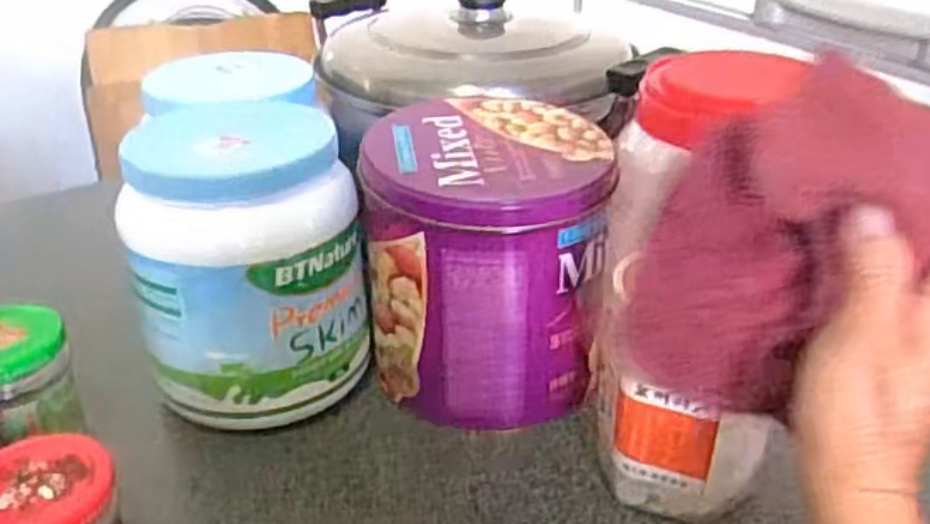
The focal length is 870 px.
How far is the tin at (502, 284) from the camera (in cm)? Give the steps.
Endpoints: (486, 97), (486, 430)
True size ≈ 21.1 cm
Apparent size = 430 - 97 = 333 px
Depth = focal length × true size / apparent size = 870 × 21.1 / 333 = 55.1 cm
